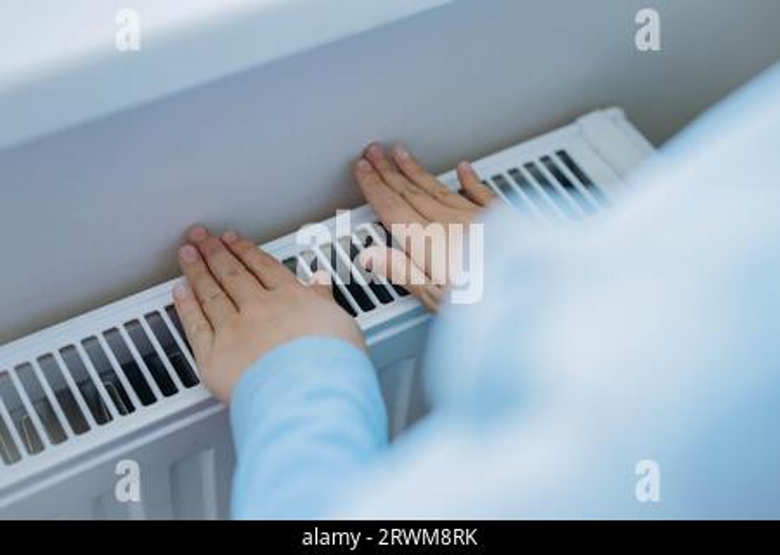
Find out if the point at <519, 33> is farther than 0.59 m from the camera
Yes or no? yes
Checking: how far is the light blue sleeve located at <304, 427> from my camera right now in m? Round it. Answer in a sentence. Measured from the camera, the light blue sleeve located at <304, 427> is 1.1 m away.
How far does the camera sit from the point at <0, 193> in m? Round it. Answer in a sentence. The picture puts the point at <0, 193> at a depth of 1.2 m.
At what distance from the camera does the point at <132, 365> appear in m? Round it. Answer in a sentence. In this image, the depth of the point at <132, 365> is roughly 1.3 m.
Has the point at <467, 434> got more than 1.7 m of space between it and the camera? Yes or no? no
distance the point at <132, 365> and the light blue sleeve located at <304, 427>
Give it in m. Round it. Answer in a sentence. The estimated distance from the light blue sleeve located at <304, 427> to the point at <132, 365> is 0.3 m.
